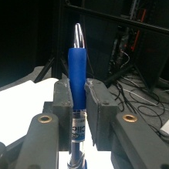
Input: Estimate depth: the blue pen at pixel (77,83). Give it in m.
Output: 0.106 m
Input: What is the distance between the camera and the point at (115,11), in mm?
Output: 1269 mm
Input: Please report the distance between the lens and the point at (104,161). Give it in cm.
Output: 31.9 cm
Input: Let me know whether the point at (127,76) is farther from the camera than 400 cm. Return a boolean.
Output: false
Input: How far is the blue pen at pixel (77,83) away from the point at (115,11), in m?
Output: 1.302 m
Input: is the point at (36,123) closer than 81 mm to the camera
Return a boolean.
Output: true
